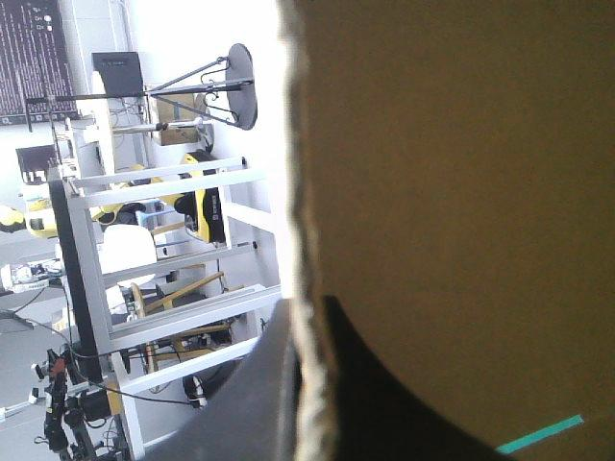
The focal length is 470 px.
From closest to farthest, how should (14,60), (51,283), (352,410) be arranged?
(352,410)
(51,283)
(14,60)

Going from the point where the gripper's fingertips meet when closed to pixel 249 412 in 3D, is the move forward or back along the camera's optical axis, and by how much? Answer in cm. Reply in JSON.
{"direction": "back", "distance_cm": 5.0}

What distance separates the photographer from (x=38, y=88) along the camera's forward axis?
4810mm

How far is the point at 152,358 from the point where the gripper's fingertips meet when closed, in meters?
4.099

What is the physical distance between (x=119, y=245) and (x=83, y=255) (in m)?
2.435

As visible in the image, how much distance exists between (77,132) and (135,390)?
288.2 centimetres

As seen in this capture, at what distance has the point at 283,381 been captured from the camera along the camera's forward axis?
0.079 metres

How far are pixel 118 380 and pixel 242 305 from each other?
2.175 ft

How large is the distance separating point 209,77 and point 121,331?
2208 millimetres

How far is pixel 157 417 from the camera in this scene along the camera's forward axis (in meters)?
2.702

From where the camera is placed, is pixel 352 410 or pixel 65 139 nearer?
pixel 352 410

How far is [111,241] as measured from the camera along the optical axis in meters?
4.351

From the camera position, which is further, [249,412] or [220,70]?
[220,70]

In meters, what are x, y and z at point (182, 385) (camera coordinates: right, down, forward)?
(-0.692, 1.022, 2.729)

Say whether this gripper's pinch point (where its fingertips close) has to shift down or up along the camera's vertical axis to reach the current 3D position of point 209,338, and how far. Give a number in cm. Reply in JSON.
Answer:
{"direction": "down", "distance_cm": 111.7}

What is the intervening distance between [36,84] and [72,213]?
3515mm

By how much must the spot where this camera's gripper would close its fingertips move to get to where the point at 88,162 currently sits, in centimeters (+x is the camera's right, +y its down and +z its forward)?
(-193.6, -42.9, 419.5)

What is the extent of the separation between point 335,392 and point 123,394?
2.359 meters

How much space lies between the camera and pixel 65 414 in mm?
2188

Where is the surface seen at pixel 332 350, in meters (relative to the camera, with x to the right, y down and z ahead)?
(0.006, 0.027, 0.089)

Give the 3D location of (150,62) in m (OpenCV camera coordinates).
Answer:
(-1.636, -1.541, 5.111)

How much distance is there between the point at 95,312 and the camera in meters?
2.087

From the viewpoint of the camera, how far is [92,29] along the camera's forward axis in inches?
199.24

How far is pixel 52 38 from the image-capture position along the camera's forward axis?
482.6 centimetres

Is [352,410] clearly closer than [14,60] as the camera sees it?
Yes

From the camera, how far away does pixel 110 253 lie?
429.3 centimetres

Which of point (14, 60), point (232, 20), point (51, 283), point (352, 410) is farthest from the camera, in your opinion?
point (14, 60)
